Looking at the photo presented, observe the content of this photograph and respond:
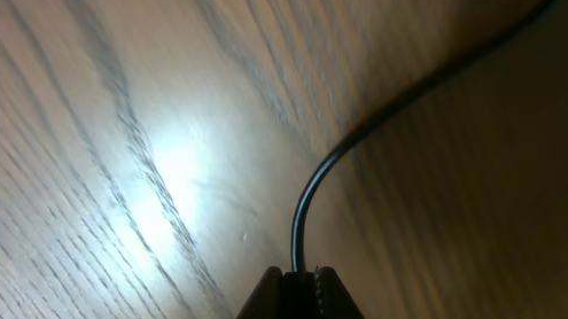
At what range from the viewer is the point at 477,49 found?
140mm

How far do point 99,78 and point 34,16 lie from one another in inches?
1.30

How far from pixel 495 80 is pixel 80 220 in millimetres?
185

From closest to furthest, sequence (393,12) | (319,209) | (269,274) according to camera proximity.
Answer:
(269,274), (393,12), (319,209)

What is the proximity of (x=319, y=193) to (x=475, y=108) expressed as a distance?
72 mm

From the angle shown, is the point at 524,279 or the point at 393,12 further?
the point at 524,279

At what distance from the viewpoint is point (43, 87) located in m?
0.16

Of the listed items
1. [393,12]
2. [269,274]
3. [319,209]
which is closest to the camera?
[269,274]

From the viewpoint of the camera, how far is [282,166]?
0.16 meters

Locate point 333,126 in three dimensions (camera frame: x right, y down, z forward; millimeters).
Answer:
(20, -13, 151)

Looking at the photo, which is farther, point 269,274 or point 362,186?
point 362,186

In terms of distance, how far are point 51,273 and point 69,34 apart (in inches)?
4.25

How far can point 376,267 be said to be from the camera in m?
0.17

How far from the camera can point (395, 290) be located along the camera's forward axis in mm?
167

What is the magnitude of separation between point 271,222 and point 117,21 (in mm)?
102

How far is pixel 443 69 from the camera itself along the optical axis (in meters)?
0.14

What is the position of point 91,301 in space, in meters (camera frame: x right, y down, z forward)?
(-0.090, 0.067, 0.179)

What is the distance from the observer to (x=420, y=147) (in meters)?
0.15

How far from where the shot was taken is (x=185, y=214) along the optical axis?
165mm

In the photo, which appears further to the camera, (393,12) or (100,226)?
(100,226)

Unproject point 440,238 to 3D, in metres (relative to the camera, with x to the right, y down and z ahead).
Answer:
(0.068, 0.034, 0.160)

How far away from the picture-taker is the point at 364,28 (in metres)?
0.14

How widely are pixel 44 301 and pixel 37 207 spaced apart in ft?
0.16
